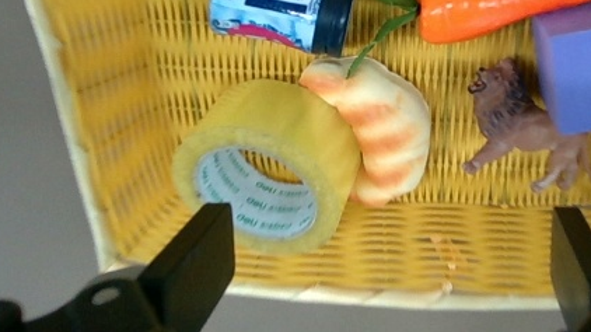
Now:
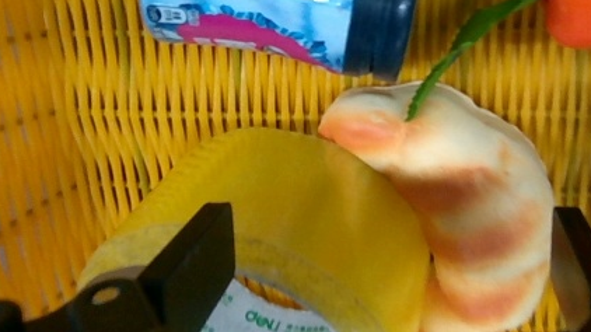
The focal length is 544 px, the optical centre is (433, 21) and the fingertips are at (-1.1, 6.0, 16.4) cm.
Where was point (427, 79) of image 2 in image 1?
[360, 55]
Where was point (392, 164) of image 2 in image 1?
[338, 101]
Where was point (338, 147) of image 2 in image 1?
[309, 91]
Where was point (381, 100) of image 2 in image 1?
[333, 66]
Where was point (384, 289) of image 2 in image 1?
[331, 163]
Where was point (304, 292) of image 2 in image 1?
[290, 160]
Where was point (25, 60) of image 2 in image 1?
[133, 36]
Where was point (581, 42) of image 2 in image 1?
[437, 42]
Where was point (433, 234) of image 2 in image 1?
[359, 138]
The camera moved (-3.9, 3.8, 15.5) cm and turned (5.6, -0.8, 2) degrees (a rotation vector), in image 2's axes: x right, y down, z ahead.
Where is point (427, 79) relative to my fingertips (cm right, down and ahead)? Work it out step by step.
In image 1: (360, 55)
Lens distortion: small
With the camera's turn undone = (360, 55) rotated by (-5.6, 0.8, -2) degrees = (369, 111)
Disparity in x = 369 - 427 = -58 px
Pixels from centre = 369 - 433 = -64 px
Depth = (focal length · move right - pixels from centre · move ahead) / disparity = (544 · (-3.9) - (-64) · 15.5) / (-58) = (-2121.6 - (-992)) / (-58) = -1129.6 / (-58) = 19.5 cm
Right of the camera = (x - centre x) · depth / focal length = (427 - 433) · 19.5 / 544 = -0.2 cm
Down from the camera = (y - centre y) · depth / focal length = (79 - 21) · 19.5 / 544 = 2.1 cm
From the fingertips = (right, down, depth) - fingertips = (-0.2, 2.1, 19.5) - (-1.1, 6.0, 16.4) = (0.9, -3.9, 3.1) cm
Between the fingers? no
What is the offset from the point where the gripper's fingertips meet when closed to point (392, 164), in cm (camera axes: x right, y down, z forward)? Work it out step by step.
In image 1: (338, 101)
Lens distortion: small
With the camera's turn undone = (338, 101) rotated by (-5.6, 0.8, -2) degrees = (348, 159)
Disparity in x = 348 - 392 = -44 px
Pixels from centre = 348 - 433 = -85 px
Depth = (focal length · move right - pixels from centre · move ahead) / disparity = (544 · (-3.9) - (-85) · 15.5) / (-44) = (-2121.6 - (-1317.5)) / (-44) = -804.1 / (-44) = 18.3 cm
Right of the camera = (x - centre x) · depth / focal length = (392 - 433) · 18.3 / 544 = -1.4 cm
Down from the camera = (y - centre y) · depth / focal length = (164 - 21) · 18.3 / 544 = 4.8 cm
From the fingertips = (right, down, depth) - fingertips = (-1.4, 4.8, 18.3) - (-1.1, 6.0, 16.4) = (-0.3, -1.2, 1.9) cm
Between the fingers? no
